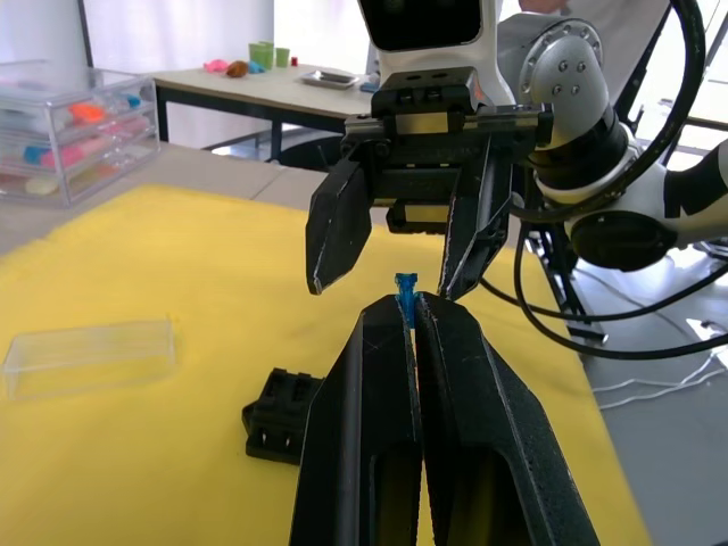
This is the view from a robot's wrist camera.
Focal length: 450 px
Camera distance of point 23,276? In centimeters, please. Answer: 36.9 cm
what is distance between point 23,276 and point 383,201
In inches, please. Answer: 13.6 in
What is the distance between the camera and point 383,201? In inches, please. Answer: 7.2 in
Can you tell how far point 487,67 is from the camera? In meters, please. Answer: 0.173 m
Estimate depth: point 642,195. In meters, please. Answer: 0.289 m
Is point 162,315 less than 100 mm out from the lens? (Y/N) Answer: N
